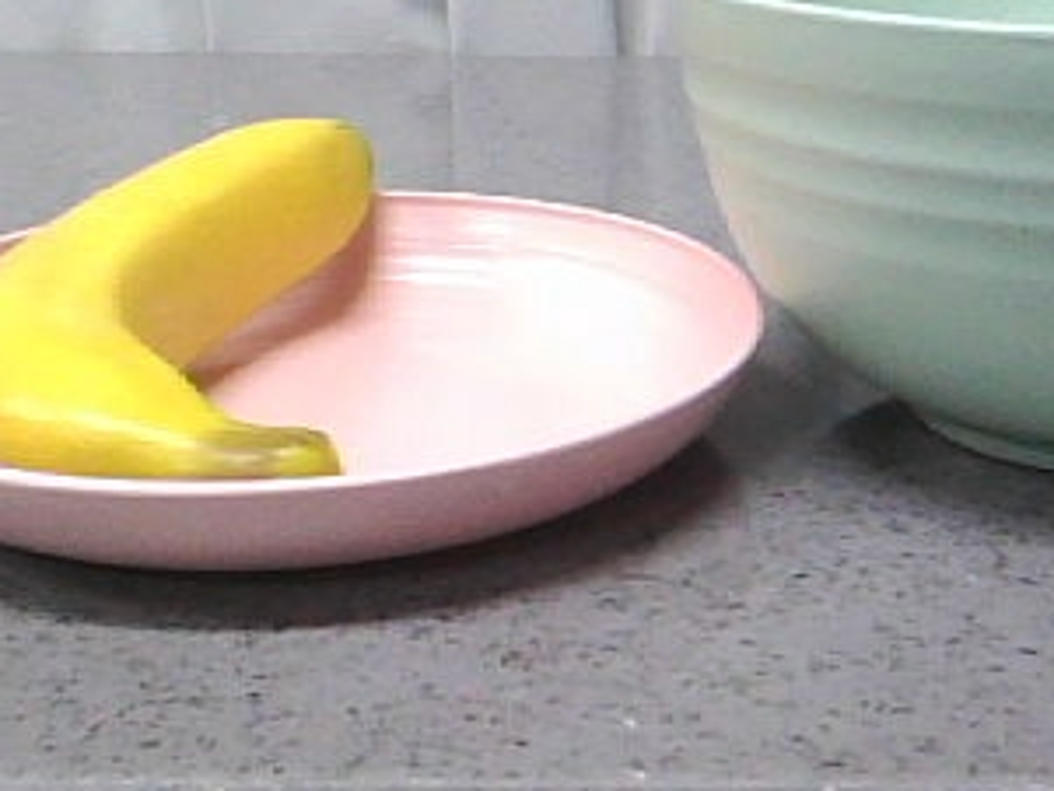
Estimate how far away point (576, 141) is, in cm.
85.0
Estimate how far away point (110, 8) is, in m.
0.85
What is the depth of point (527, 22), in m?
0.83
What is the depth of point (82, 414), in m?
0.29
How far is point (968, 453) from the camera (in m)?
0.36
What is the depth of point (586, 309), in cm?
43.5
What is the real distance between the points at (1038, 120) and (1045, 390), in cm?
5.3
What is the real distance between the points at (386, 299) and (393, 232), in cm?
2.0
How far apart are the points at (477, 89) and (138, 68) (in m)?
0.17
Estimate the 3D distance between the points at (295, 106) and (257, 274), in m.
0.48
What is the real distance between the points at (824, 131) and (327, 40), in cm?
59.0
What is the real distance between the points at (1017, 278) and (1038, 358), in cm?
1.8
